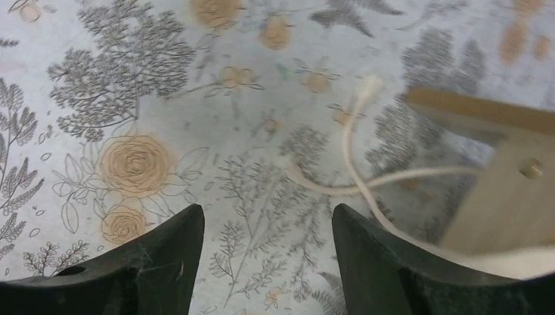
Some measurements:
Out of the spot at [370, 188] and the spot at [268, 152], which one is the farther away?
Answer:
the spot at [370, 188]
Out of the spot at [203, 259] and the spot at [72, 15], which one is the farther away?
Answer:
the spot at [203, 259]
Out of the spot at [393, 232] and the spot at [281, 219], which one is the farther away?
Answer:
the spot at [393, 232]
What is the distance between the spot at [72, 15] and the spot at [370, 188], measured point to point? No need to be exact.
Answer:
230 mm
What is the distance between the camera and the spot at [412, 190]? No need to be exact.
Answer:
291 mm
